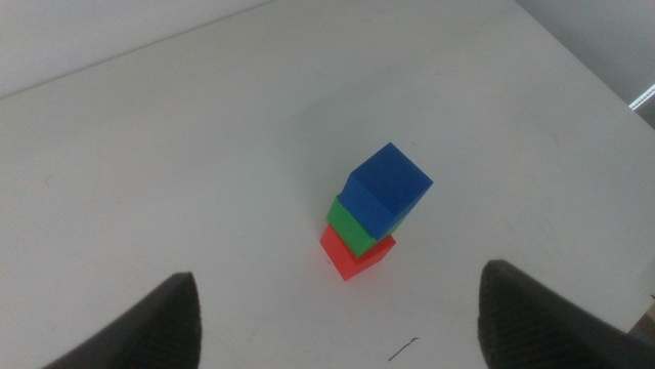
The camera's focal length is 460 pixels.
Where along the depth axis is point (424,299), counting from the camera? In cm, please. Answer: about 48.2 cm
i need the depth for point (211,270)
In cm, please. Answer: about 46.8 cm
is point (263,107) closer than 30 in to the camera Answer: yes
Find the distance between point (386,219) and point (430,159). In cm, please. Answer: about 24.8 cm
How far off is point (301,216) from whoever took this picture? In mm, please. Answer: about 515 mm
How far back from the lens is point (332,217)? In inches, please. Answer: about 16.7 in
